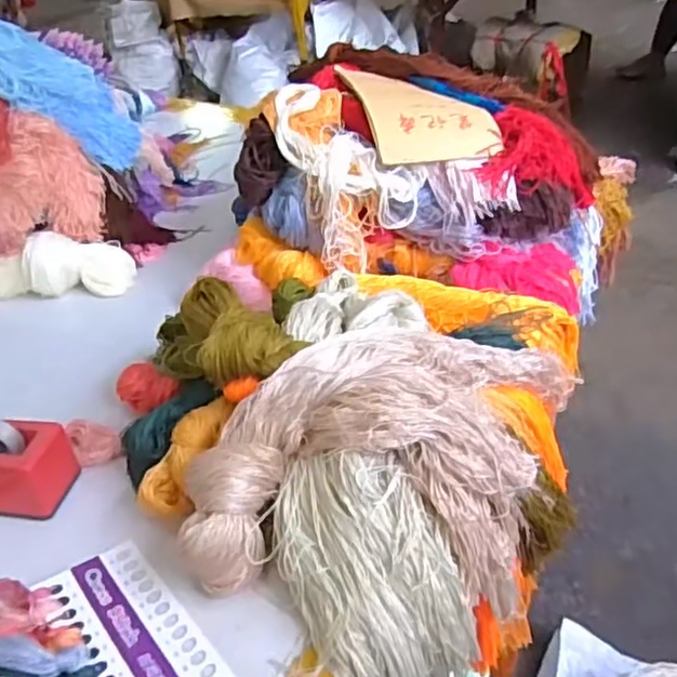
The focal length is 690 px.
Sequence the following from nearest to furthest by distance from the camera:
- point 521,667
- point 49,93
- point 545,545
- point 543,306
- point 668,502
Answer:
point 545,545
point 543,306
point 49,93
point 521,667
point 668,502

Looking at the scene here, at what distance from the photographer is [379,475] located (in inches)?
21.00

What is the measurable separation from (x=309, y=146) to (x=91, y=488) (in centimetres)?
40.6

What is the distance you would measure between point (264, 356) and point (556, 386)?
320mm

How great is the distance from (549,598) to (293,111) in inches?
38.16

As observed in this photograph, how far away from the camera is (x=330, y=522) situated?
0.52 m

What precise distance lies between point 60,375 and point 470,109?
1.840ft

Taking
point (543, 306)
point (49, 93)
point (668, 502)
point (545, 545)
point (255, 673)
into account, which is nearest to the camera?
point (255, 673)

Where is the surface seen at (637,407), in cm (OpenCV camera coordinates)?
(74.4, 16.8, 171.7)

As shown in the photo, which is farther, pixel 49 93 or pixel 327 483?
pixel 49 93

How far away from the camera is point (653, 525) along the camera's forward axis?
138.2 cm

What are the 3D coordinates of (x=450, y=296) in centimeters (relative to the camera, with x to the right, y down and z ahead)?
(12.3, -4.7, 75.5)

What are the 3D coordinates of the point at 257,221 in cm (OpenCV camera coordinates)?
(-9.6, -14.1, 81.8)

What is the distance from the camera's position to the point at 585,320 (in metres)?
0.98

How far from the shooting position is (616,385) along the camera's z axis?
175.3cm

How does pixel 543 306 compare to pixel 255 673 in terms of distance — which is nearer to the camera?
pixel 255 673

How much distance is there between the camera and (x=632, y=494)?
4.706ft

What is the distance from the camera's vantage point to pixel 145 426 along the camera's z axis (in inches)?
24.19

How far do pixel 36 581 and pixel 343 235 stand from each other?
1.449ft

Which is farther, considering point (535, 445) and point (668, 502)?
point (668, 502)

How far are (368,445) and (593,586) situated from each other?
0.94 metres

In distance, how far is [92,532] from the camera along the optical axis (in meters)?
0.61

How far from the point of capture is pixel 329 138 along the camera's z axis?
2.409 ft
